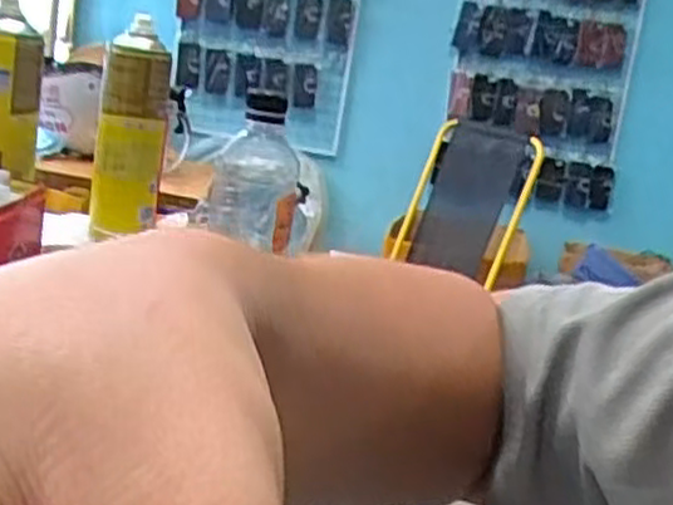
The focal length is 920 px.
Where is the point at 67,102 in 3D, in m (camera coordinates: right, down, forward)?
(-0.470, -0.262, 1.607)

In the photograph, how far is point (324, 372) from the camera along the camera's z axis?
0.806 ft

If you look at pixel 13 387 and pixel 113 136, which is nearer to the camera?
pixel 13 387

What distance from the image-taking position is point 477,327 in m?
0.35

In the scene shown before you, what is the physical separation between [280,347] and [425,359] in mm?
105

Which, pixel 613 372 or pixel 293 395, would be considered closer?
pixel 293 395

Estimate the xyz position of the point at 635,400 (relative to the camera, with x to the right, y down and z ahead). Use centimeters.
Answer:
(9.7, 4.8, 29.6)

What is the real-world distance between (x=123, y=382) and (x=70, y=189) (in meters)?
1.44

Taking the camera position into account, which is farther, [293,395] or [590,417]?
[590,417]

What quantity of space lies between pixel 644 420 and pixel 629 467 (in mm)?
16

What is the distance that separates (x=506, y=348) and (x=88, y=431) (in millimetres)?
254

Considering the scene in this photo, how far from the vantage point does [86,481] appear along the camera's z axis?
11.5 cm

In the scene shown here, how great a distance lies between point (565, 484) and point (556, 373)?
1.50 inches

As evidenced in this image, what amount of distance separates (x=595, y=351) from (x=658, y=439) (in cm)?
3.6

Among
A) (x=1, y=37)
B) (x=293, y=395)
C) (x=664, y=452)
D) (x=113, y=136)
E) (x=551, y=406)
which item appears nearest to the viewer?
(x=293, y=395)

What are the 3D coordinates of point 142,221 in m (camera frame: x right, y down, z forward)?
(-0.204, -0.032, 0.966)

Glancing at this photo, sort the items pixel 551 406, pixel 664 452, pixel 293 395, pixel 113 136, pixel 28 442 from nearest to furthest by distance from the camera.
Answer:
pixel 28 442
pixel 293 395
pixel 664 452
pixel 551 406
pixel 113 136

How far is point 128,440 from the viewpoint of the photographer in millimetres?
119

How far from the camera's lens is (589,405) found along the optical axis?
0.999 feet

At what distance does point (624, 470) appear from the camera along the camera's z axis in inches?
11.55

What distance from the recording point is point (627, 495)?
11.50 inches

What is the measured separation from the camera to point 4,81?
2.732 ft

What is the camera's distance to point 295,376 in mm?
223
